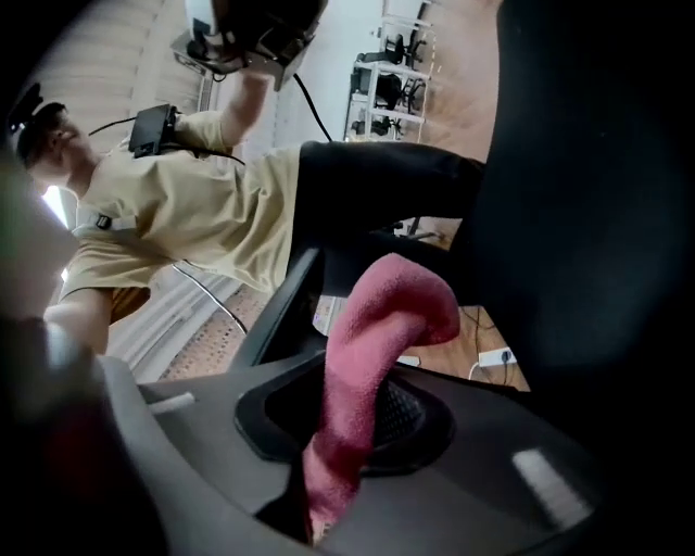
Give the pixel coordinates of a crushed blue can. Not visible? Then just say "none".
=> none
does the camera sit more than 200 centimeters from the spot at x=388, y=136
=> yep
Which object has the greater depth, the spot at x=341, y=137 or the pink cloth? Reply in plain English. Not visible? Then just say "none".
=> That would be the spot at x=341, y=137.
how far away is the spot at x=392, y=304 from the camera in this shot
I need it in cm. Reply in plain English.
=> Maybe 9 centimeters.
